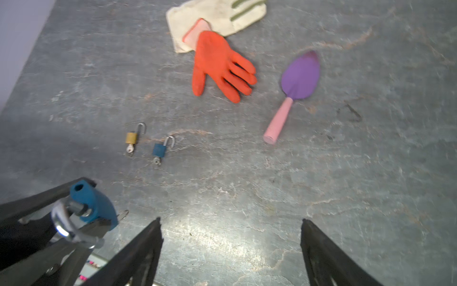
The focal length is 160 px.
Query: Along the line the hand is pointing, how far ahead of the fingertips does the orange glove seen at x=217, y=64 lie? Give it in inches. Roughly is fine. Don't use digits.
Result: Thirteen inches
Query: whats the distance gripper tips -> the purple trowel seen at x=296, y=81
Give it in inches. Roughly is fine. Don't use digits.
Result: Thirteen inches
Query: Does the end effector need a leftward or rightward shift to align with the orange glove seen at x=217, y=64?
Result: Left
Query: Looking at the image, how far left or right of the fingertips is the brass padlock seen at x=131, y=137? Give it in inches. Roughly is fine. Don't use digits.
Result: Nine inches left
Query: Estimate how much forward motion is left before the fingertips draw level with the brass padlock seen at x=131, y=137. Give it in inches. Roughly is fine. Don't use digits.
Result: Eleven inches
